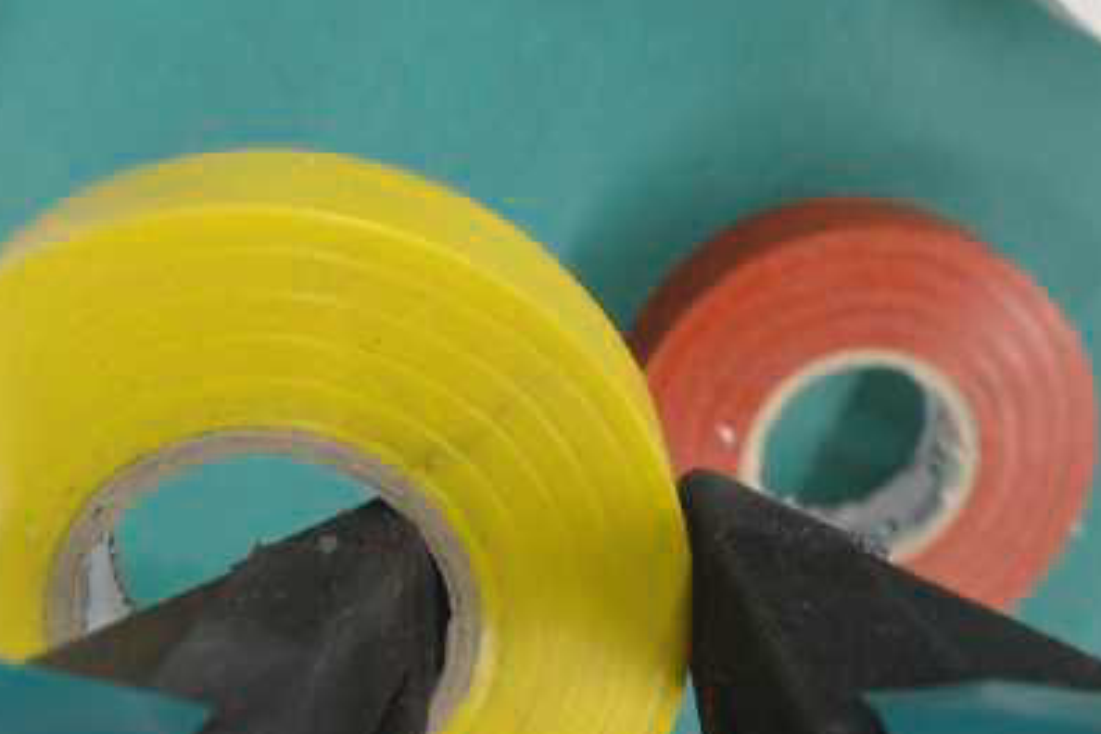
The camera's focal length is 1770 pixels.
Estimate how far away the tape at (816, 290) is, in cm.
27.6
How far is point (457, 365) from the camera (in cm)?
13.2
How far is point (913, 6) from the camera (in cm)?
26.5
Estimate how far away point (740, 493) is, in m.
0.142
